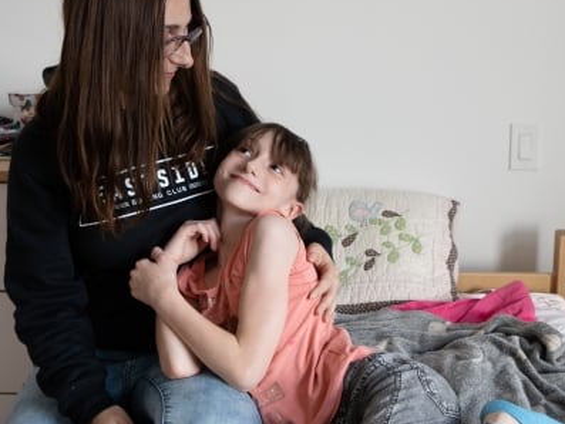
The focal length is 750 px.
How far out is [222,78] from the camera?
142 centimetres

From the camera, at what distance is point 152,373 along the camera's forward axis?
1.20m

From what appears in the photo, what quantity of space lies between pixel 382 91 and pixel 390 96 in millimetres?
24

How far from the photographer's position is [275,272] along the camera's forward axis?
108cm

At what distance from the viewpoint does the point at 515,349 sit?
1.33 m

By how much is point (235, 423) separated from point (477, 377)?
0.40m

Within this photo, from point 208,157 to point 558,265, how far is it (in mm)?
928

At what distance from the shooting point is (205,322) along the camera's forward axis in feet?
3.53

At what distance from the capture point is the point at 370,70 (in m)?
1.84

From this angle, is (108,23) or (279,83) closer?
(108,23)

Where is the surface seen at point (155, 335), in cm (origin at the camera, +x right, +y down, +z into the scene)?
(-20, 20, 126)

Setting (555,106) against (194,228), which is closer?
(194,228)

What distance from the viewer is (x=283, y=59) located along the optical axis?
6.14 feet

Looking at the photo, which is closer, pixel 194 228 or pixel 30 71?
pixel 194 228

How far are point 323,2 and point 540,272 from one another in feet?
2.86

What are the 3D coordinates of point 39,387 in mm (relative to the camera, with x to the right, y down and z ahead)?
(-390, 284, 1280)

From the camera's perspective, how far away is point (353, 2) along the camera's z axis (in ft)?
5.96

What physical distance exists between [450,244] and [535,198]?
284 mm

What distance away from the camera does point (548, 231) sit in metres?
1.87

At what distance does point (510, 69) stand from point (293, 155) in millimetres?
840

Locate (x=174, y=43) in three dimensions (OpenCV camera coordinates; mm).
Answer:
(-160, -252, 1150)
